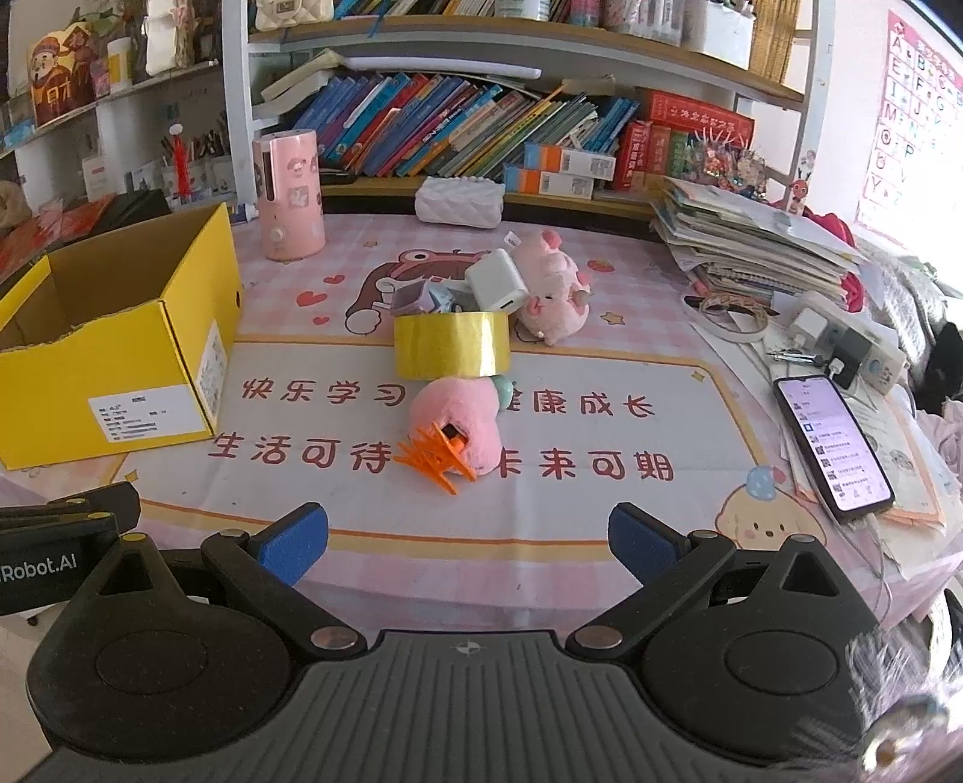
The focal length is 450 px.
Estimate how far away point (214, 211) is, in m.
0.37
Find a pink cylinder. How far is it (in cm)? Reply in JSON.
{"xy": [286, 159], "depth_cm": 44.2}
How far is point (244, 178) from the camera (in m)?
0.63
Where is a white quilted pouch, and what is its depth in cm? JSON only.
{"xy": [456, 199], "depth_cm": 58.4}
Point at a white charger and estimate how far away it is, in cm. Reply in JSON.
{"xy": [496, 283], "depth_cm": 37.5}
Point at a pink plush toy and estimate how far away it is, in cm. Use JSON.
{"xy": [557, 311], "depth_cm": 36.7}
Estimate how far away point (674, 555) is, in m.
0.09
